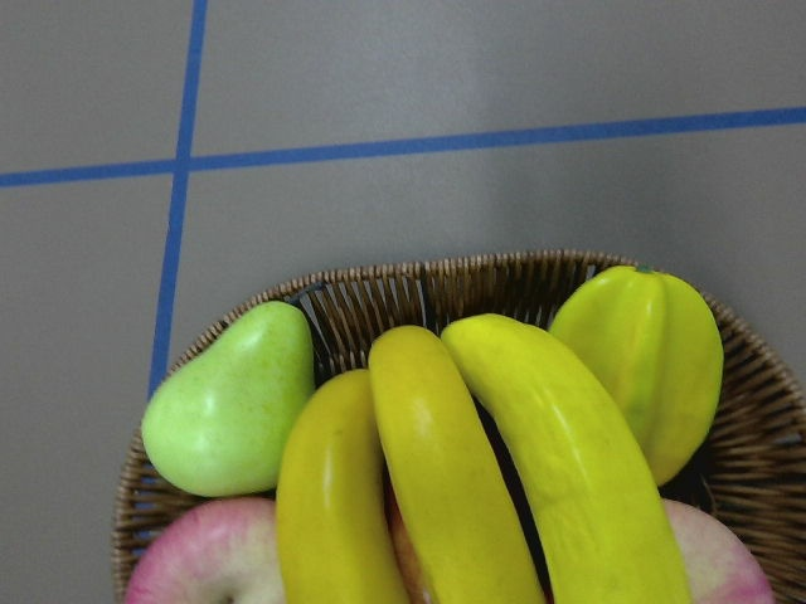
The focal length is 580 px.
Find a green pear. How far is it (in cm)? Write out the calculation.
Position in the image: (219, 420)
Edges: (192, 492), (269, 300)
Size in pixels = √((269 − 192)² + (492 − 300)²) = 207 px
Physical size ≈ 8.8 cm
Depth = focal length × physical size / size in pixels = 580 × 8.8 / 207 = 24.7 cm
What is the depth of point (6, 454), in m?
0.333
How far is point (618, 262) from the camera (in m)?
0.266
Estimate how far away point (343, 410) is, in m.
0.234
